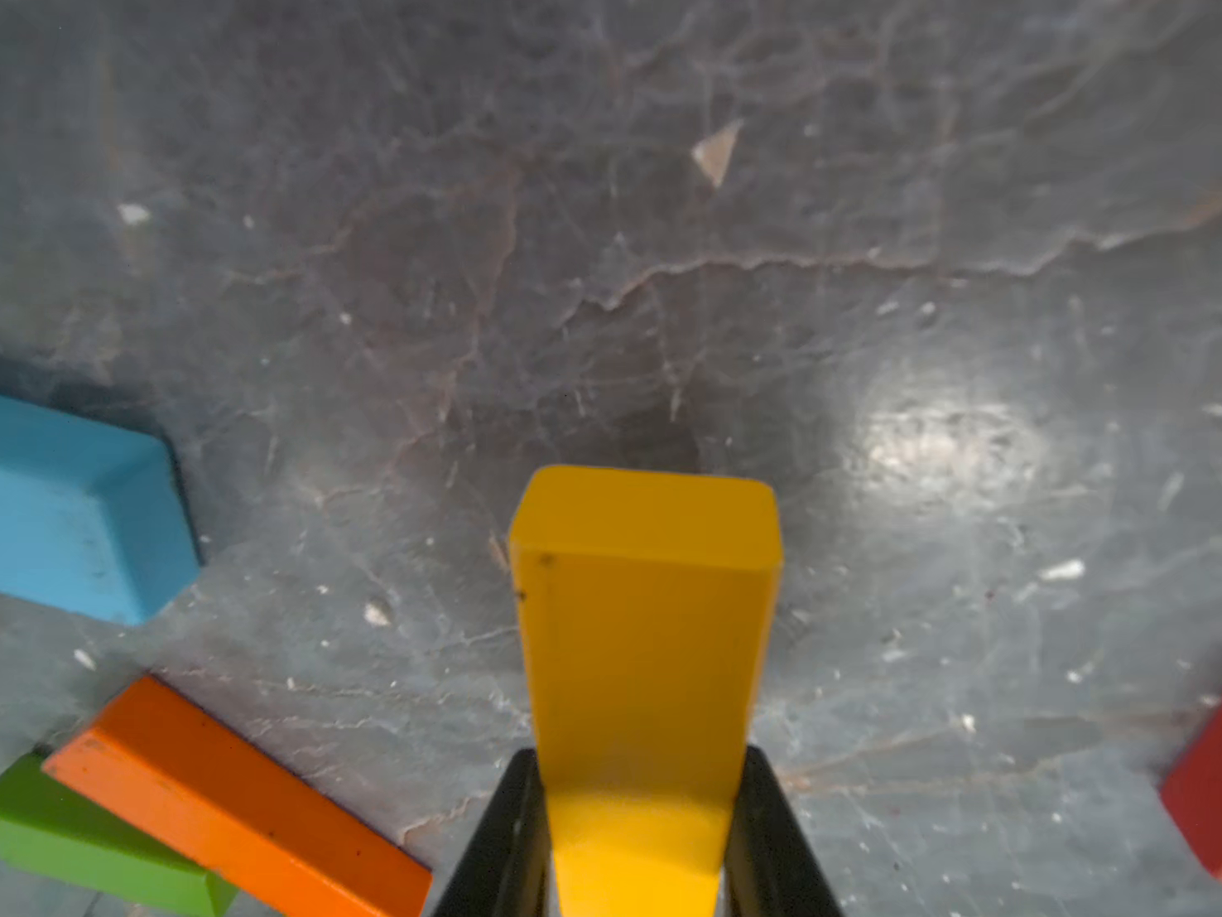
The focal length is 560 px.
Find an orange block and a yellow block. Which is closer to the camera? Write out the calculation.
Orange block: pixel (160, 764), depth ≈ 11.9 cm
Yellow block: pixel (646, 774), depth ≈ 8.0 cm
Comparison: 8.0 < 11.9
Closer: yellow block
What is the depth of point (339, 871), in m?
0.14
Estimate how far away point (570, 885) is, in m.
0.10
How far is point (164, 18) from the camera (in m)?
0.06
